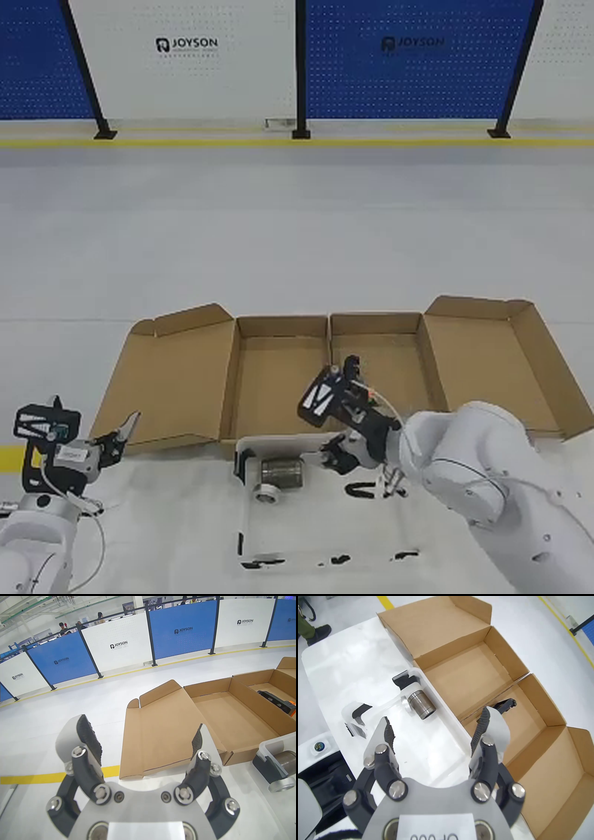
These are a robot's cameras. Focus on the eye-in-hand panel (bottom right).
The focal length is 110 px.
Seen from the camera, the surface at 459,731 lies at a depth of 0.281 meters.
The surface at 537,656 appears at a camera distance of 1.352 meters.
Depth-wise, of the surface at 325,762 and the white bench at 355,665, the nearer is the white bench at 355,665.
The camera is separated from the surface at 555,735 by 0.366 meters.
